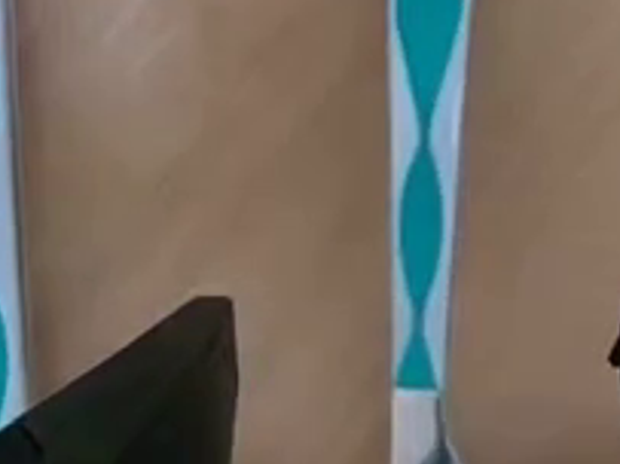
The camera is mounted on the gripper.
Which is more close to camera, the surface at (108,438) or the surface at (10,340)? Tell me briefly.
the surface at (108,438)
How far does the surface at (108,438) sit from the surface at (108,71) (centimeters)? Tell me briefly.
7.1 cm or so.
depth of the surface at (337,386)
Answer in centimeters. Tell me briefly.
The surface at (337,386) sits about 14.6 cm away.
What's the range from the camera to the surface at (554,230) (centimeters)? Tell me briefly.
Its depth is about 14.1 cm.
